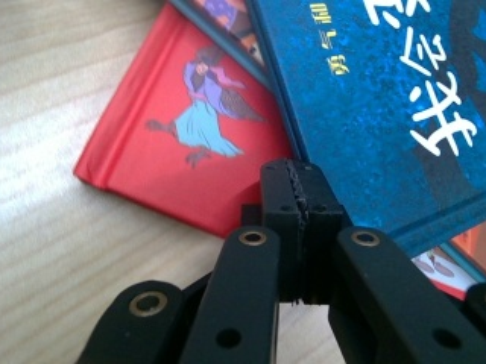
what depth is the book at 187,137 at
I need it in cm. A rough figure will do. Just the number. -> 10
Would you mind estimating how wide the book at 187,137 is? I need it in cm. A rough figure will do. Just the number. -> 5
